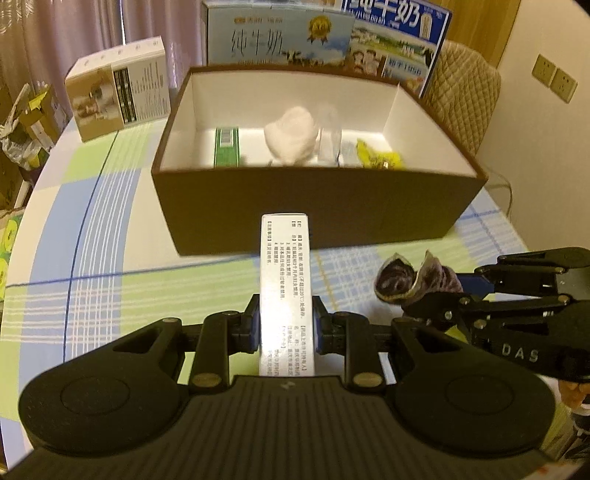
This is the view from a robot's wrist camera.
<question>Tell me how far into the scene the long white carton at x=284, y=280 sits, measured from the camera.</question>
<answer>0.138 m</answer>
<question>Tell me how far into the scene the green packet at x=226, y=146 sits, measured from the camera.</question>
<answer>0.311 m</answer>
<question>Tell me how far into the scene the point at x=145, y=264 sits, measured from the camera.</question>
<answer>0.271 m</answer>
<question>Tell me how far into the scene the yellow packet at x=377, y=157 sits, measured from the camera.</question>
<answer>0.412 m</answer>
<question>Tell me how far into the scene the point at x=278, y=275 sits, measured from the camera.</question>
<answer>0.139 m</answer>
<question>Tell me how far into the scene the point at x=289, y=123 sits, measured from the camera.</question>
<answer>0.374 m</answer>
